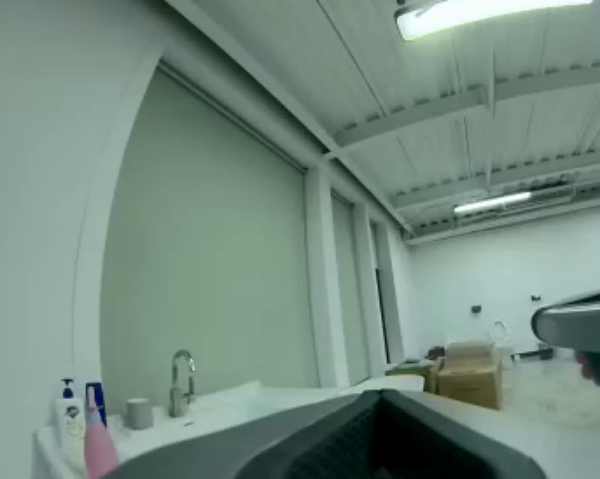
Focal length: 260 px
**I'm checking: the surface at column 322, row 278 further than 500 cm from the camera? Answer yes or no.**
no

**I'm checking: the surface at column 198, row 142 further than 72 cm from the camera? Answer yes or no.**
yes

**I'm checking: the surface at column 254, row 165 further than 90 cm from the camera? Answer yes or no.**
yes

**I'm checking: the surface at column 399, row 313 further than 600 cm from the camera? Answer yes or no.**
no

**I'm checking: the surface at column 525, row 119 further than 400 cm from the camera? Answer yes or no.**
no

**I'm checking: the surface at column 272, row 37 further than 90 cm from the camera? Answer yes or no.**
yes

